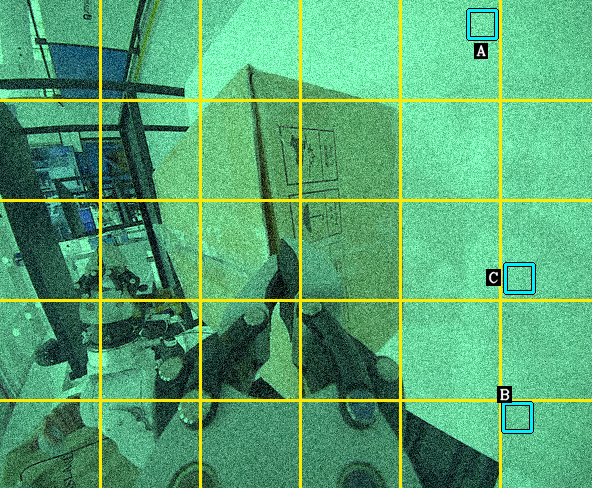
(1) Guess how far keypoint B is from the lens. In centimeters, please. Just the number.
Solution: 18.8
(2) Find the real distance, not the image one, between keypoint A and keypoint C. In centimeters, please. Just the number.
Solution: 20.2
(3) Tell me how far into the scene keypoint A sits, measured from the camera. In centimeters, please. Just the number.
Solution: 14.2
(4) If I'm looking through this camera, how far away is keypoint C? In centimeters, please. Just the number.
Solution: 17.1
